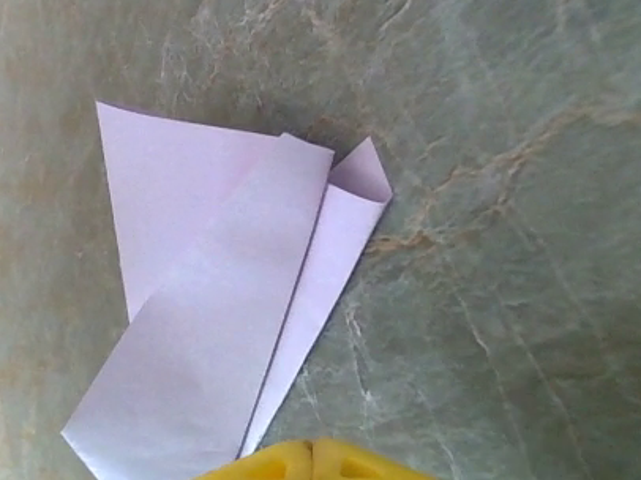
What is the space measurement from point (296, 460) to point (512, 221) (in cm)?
4.5

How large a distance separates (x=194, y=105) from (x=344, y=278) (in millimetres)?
73

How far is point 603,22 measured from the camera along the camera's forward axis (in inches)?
2.93

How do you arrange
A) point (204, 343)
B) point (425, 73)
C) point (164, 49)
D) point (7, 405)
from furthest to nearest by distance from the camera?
point (7, 405)
point (164, 49)
point (204, 343)
point (425, 73)

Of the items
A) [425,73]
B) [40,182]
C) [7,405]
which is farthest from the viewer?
[7,405]

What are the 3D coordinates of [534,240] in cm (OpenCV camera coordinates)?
(3.0, 0.0, 8.7)

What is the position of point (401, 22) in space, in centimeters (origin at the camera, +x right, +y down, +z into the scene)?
(1.3, -3.6, 10.2)

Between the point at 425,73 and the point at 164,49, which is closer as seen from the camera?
the point at 425,73

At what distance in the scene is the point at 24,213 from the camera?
1.269 ft

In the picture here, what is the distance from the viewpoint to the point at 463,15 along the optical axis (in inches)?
3.59

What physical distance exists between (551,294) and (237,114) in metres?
0.09

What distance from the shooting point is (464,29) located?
9.1 cm

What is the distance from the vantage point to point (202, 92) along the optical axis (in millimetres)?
163

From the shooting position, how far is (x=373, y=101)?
11.0 centimetres

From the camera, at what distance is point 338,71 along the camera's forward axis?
0.12 m

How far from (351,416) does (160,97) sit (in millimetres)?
113

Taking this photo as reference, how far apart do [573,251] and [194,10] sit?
11.9 cm

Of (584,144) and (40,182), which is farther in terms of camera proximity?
(40,182)

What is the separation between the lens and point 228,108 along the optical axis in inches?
6.04

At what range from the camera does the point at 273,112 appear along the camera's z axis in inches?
5.38

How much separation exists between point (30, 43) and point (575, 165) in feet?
1.00

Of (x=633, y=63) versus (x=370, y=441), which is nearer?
(x=633, y=63)

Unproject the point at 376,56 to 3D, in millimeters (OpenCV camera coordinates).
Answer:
(10, -32, 108)
